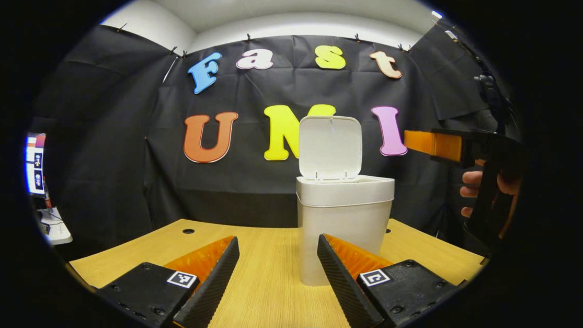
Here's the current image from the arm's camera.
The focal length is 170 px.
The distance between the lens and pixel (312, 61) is 752mm.
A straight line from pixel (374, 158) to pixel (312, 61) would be 671mm long.
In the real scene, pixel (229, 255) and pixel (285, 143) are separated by 658mm, point to point.
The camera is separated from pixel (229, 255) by 105mm.
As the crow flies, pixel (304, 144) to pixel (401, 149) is 592mm.
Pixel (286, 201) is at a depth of 663mm.
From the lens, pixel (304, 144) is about 450mm away.
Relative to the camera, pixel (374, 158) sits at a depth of 766mm.
